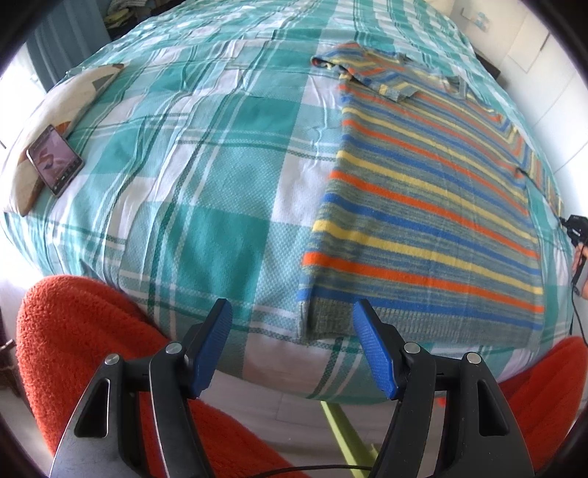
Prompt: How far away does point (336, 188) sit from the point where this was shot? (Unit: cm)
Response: It's 20.2cm away.

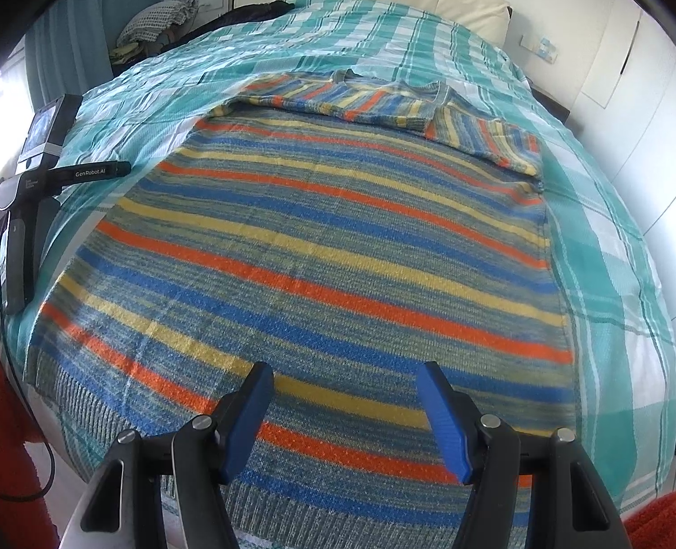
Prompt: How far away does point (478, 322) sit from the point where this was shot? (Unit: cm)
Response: It's 14.9cm away.

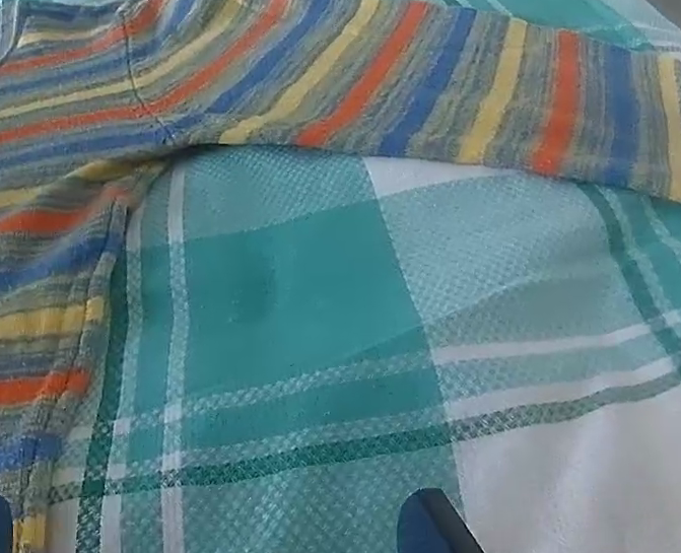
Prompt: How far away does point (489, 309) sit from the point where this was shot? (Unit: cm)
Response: It's 19.2cm away.

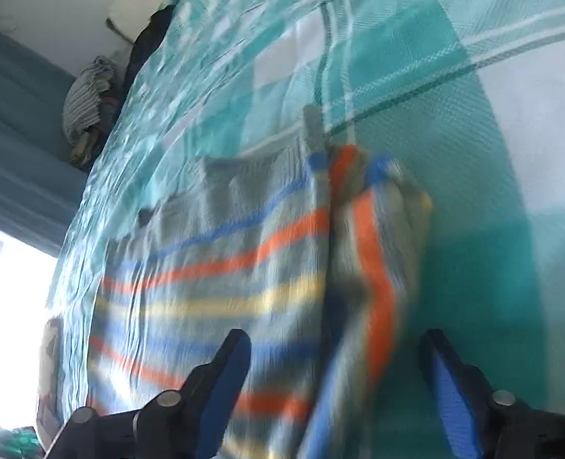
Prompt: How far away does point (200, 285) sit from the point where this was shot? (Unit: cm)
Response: It's 18.8cm away.

